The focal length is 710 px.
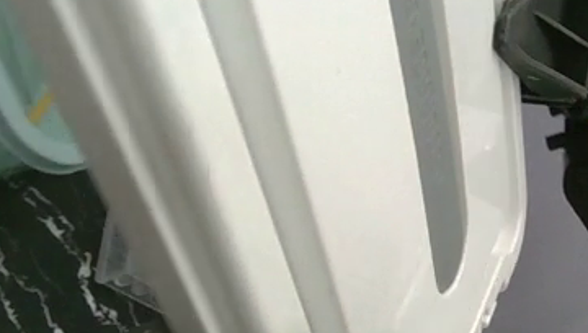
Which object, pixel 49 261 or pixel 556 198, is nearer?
pixel 49 261

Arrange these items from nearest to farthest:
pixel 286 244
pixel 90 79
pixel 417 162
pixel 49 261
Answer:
1. pixel 90 79
2. pixel 286 244
3. pixel 417 162
4. pixel 49 261

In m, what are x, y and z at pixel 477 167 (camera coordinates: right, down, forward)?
(0.070, 0.000, 0.263)

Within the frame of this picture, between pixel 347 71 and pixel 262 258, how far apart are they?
58mm

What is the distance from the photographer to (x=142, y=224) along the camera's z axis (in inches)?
5.12

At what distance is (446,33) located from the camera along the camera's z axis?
22.7 cm

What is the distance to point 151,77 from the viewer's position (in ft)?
0.392

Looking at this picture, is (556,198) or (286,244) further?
(556,198)

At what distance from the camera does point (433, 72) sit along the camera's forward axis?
225 mm

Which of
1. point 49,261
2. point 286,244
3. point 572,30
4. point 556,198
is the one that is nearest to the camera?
point 286,244

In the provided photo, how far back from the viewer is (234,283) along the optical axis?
0.136 m

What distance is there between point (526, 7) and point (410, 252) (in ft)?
0.419

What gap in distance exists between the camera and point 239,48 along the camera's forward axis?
0.137 metres

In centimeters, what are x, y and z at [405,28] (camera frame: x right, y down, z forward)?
(3.3, -4.0, 20.9)

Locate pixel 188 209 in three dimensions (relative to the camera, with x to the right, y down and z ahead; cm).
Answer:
(-1.8, 0.8, 13.0)

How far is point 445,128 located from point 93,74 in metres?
0.145

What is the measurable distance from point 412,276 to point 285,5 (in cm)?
10.0

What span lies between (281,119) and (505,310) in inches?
30.42

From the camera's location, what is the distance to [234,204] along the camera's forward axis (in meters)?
0.134

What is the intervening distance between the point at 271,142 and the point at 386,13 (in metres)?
0.071

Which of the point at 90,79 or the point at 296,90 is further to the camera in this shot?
the point at 296,90

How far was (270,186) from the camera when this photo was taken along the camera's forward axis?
0.148m

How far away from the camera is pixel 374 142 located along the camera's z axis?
0.624ft
